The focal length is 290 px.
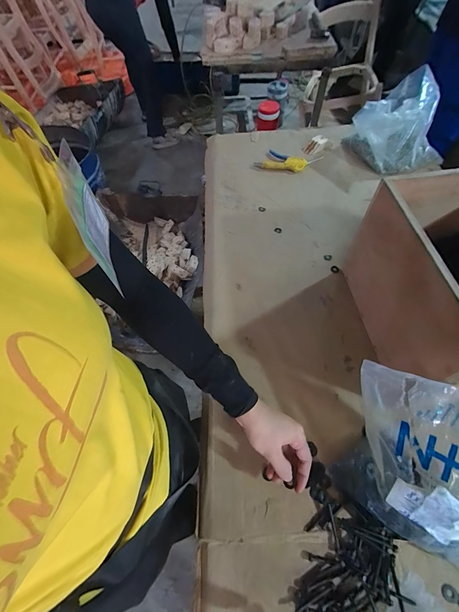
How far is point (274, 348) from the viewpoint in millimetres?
580

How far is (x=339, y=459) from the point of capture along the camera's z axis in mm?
475

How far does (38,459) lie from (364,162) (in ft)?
3.215

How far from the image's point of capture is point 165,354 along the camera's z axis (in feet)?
1.328

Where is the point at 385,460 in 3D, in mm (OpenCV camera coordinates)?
(217, 215, 409)

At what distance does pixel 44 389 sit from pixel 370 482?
0.465 m

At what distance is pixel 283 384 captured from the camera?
540 millimetres

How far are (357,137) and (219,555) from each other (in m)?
1.019

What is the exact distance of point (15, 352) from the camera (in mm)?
161

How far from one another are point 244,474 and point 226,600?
151 mm

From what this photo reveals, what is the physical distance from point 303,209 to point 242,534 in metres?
0.709

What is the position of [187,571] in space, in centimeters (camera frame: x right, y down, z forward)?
(-14.9, 93.7, 103.8)

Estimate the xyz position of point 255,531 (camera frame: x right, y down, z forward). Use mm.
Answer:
(38, 331, 433)

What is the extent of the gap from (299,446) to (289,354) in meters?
0.193

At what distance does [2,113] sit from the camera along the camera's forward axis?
16.6cm

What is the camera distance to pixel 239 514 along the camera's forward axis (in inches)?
17.46

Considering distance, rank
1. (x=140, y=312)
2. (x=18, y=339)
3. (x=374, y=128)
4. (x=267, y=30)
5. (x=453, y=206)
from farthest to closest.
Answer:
(x=267, y=30), (x=374, y=128), (x=453, y=206), (x=140, y=312), (x=18, y=339)

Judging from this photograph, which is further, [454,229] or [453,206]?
[454,229]

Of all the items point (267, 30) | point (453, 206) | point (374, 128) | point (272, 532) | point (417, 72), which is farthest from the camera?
point (267, 30)

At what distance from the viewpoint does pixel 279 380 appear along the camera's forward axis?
0.545 metres

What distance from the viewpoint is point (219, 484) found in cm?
46.7

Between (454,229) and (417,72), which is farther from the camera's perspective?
(417,72)

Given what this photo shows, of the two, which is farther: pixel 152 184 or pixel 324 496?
pixel 152 184
